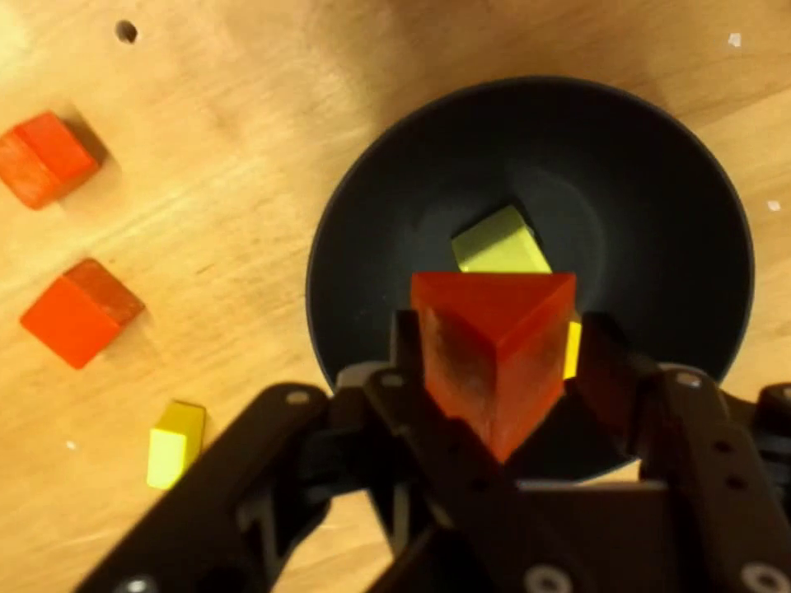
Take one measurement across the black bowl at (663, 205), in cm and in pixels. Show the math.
True size ~ 15.7 cm
Edges: (317, 231), (747, 227)
Size in pixels = sqrt((747 - 317)**2 + (231 - 227)**2) = 430 px
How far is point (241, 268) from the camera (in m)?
0.305
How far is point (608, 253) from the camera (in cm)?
28.5
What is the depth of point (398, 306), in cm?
29.7
